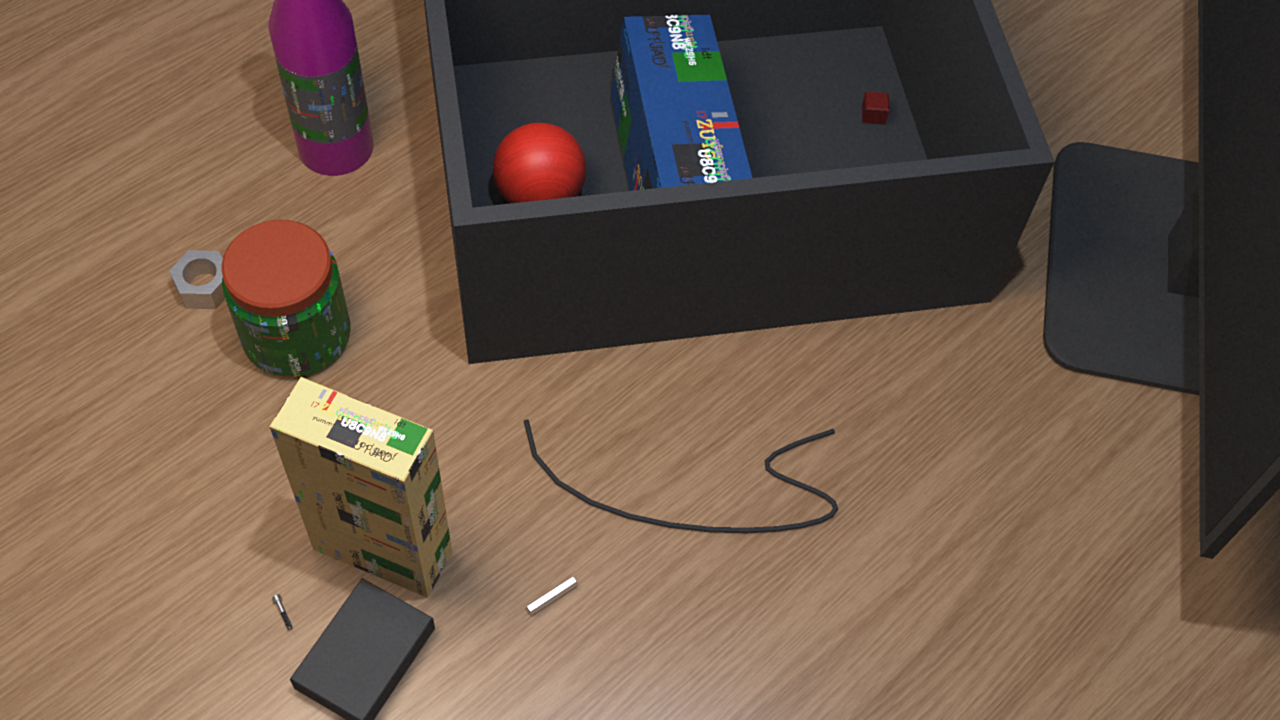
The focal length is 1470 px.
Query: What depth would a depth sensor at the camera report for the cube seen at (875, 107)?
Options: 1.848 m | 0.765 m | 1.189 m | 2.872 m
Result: 1.189 m
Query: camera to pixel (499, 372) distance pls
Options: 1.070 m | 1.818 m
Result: 1.070 m
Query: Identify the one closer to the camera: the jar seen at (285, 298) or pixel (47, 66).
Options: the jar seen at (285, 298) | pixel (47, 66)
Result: the jar seen at (285, 298)
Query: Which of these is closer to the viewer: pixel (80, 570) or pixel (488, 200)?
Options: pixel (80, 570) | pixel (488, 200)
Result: pixel (80, 570)
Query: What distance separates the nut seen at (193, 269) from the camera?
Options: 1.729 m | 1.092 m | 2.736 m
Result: 1.092 m
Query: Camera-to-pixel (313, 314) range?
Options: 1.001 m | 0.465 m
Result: 1.001 m
